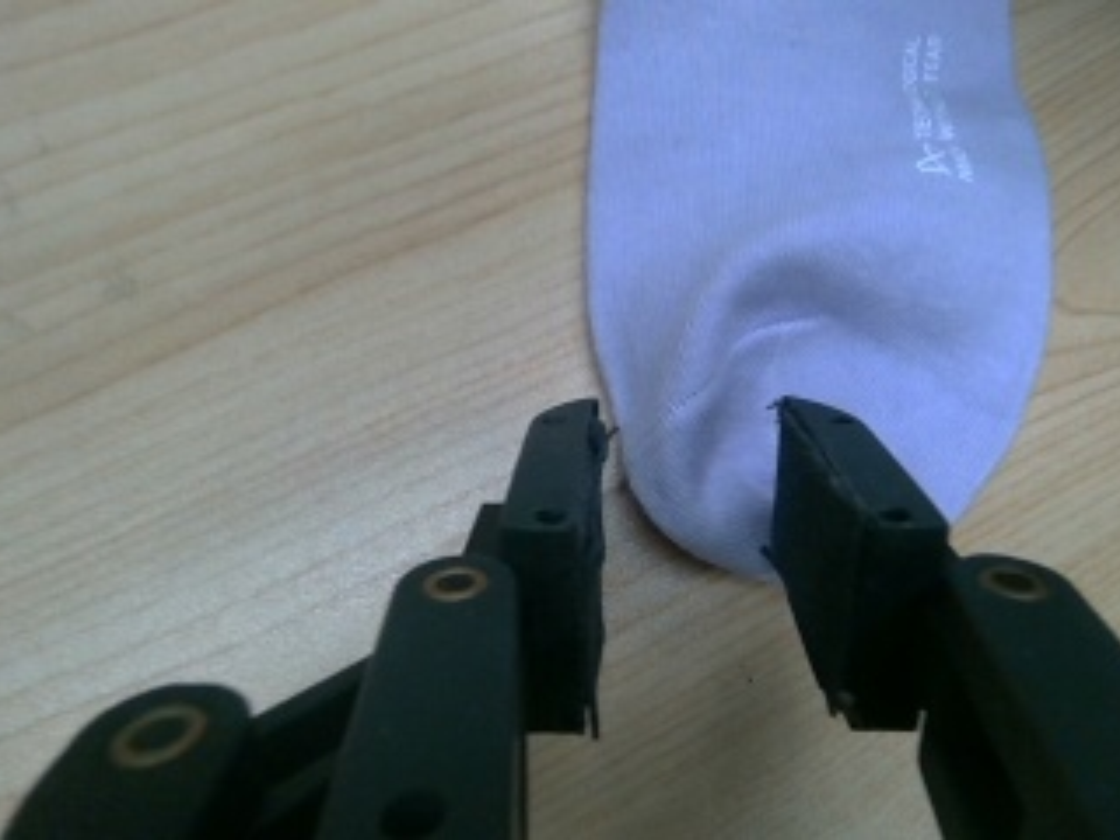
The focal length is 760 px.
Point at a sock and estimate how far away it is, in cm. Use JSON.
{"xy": [820, 215], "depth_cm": 11.1}
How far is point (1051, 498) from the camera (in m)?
0.125
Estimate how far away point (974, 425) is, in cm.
11.0
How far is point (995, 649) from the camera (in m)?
0.060
